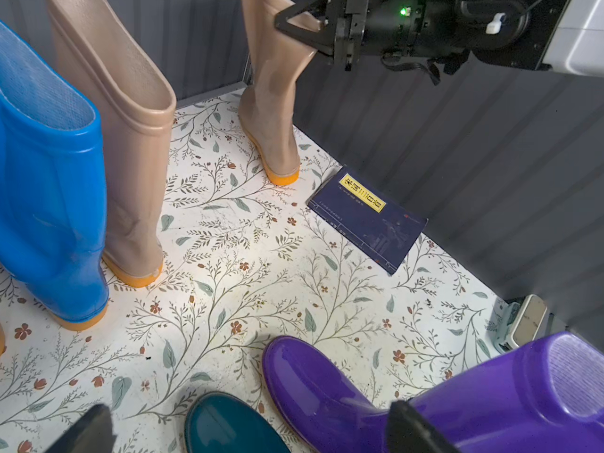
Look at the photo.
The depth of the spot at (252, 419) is 31 centimeters.
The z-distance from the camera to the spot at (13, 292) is 31 centimeters.
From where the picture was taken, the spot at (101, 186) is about 19 centimeters away.
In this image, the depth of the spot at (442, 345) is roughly 52 centimeters.
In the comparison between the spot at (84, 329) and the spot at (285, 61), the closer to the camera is the spot at (84, 329).
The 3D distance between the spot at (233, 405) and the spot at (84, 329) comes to 19 centimeters.
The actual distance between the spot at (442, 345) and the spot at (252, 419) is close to 33 centimeters.
